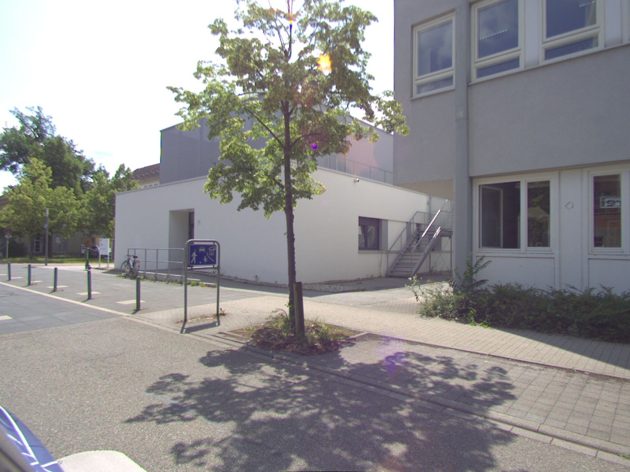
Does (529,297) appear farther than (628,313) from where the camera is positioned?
Yes

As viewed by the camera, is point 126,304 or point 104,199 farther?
point 104,199

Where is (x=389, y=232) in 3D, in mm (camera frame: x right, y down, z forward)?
(3664, -157, 19154)

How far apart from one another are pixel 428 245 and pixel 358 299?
9654 mm

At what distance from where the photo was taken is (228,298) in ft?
36.3

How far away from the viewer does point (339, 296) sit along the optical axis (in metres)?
11.5

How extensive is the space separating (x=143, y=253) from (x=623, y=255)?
20.5 m

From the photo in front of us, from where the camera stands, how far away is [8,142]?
4800cm

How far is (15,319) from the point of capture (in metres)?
8.50

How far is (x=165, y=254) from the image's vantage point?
64.8 feet

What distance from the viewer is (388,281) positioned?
1699 centimetres

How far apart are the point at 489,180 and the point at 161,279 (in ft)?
41.3

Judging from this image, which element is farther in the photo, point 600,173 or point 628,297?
point 600,173

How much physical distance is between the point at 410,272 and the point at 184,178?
12996 millimetres

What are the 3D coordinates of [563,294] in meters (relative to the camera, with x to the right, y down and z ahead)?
(4.46, 1.02, 6.90)

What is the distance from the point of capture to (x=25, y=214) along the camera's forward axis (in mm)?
34330

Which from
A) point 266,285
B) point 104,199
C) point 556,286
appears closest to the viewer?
point 556,286

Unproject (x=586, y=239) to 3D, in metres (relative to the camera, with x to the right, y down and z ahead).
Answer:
(5.72, 0.08, 8.05)

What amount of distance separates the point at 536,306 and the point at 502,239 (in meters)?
3.29

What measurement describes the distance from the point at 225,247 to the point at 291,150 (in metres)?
10.6

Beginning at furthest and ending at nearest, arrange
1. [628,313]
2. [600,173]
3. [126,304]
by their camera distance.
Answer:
[126,304]
[600,173]
[628,313]

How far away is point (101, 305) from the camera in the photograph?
10.3 m

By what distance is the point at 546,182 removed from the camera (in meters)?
9.92
